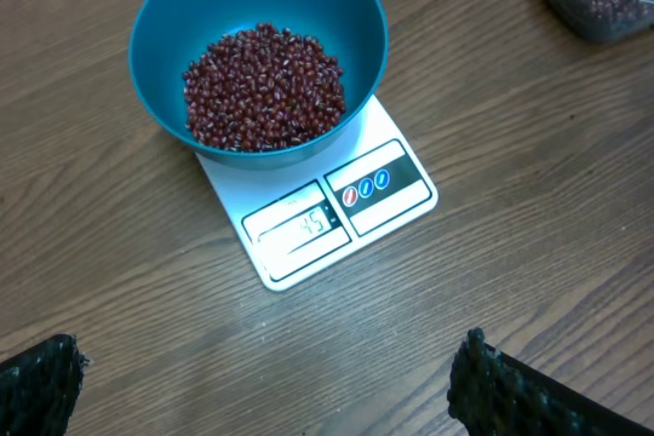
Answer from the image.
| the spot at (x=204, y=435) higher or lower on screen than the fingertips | lower |
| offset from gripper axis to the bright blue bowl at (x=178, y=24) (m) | 0.07 to the left, 0.07 up |
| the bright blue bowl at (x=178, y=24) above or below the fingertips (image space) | above |
